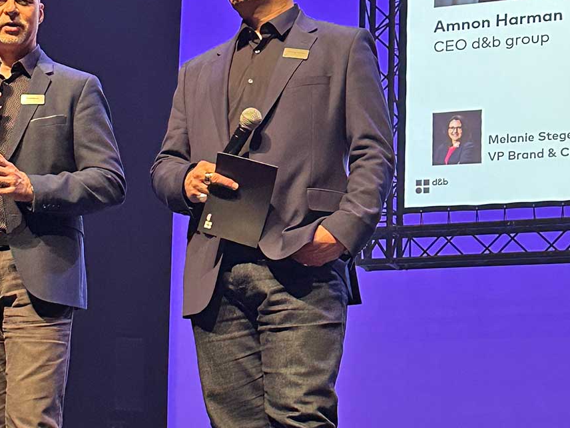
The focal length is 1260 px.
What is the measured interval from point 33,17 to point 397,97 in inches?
92.3

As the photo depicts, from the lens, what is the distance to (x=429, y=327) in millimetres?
5215

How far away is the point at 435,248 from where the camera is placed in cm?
517

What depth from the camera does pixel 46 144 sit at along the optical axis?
3.02 metres

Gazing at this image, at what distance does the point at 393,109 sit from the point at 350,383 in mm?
1150

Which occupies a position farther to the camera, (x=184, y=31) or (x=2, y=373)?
(x=184, y=31)

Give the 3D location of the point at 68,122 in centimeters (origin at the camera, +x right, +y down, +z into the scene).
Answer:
(-53, -22, 306)

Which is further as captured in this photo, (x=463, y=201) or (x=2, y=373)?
(x=463, y=201)

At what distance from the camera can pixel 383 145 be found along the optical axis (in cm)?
282

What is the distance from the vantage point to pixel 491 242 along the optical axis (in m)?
5.04

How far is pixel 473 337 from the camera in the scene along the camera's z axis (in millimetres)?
5137

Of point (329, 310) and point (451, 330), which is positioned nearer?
point (329, 310)

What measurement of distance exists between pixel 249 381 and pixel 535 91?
2.61m

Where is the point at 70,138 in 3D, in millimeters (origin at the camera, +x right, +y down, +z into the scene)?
(-525, -185, 3071)

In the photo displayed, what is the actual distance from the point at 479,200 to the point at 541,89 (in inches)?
19.2

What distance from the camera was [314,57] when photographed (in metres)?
2.90

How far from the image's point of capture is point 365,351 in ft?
17.4

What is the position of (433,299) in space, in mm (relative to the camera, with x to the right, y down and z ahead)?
(607, 347, 5238)

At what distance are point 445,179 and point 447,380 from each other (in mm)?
813

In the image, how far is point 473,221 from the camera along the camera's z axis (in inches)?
199

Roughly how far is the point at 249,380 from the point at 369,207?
0.45 m
